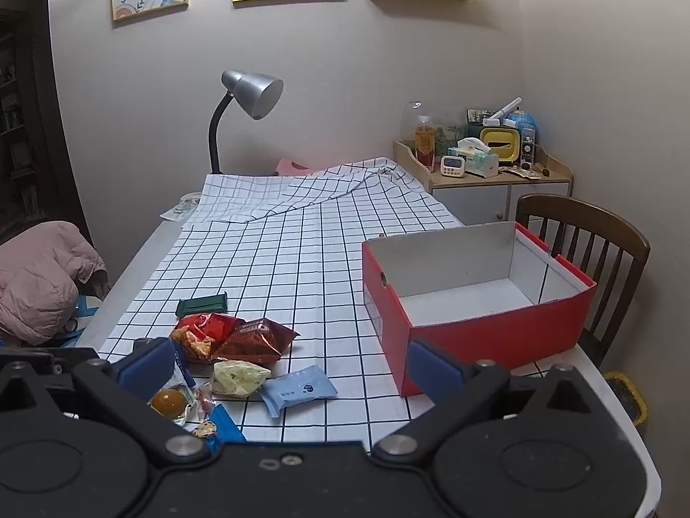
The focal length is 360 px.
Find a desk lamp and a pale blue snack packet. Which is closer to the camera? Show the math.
Desk lamp: pixel (258, 92), depth ≈ 91.2 cm
Pale blue snack packet: pixel (307, 385), depth ≈ 41.1 cm
Depths: 41.1 < 91.2
Closer: pale blue snack packet
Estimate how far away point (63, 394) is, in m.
0.073
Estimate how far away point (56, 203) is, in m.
2.492
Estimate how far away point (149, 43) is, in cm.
107.0
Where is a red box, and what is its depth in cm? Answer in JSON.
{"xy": [485, 290], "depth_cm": 55.4}
